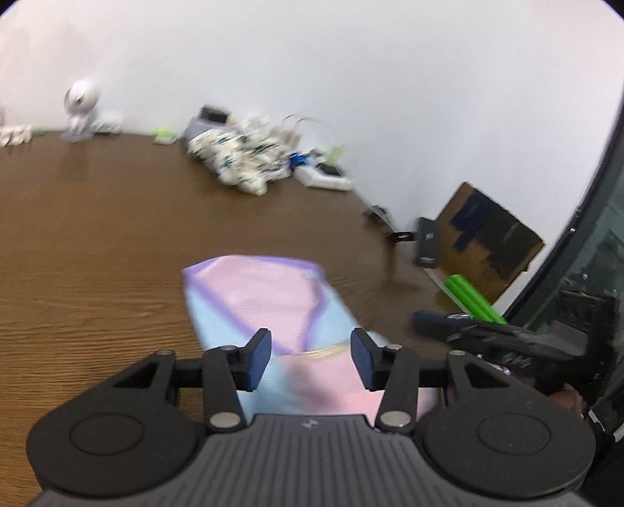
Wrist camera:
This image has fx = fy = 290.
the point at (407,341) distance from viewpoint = 34.9 centimeters
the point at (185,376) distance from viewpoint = 8.9 centimeters
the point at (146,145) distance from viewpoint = 53.4 centimeters
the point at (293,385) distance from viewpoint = 23.1 centimeters
